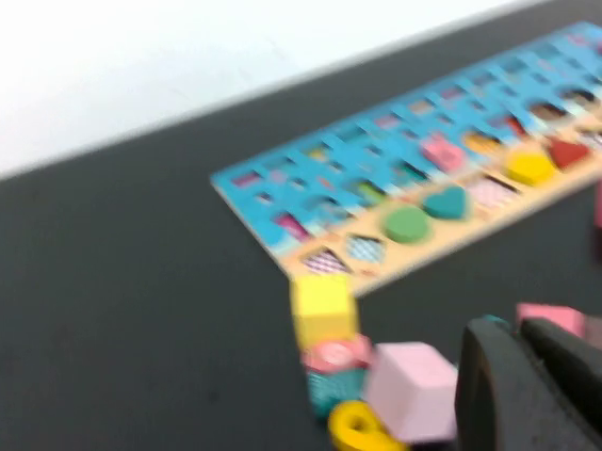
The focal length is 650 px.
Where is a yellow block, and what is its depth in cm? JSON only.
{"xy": [323, 304], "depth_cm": 40.9}
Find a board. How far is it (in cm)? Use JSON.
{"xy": [321, 199], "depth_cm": 54.7}
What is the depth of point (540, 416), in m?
0.081
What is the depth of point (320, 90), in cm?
71.6
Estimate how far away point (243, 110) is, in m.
0.708
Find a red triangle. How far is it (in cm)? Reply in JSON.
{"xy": [565, 152], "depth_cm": 54.2}
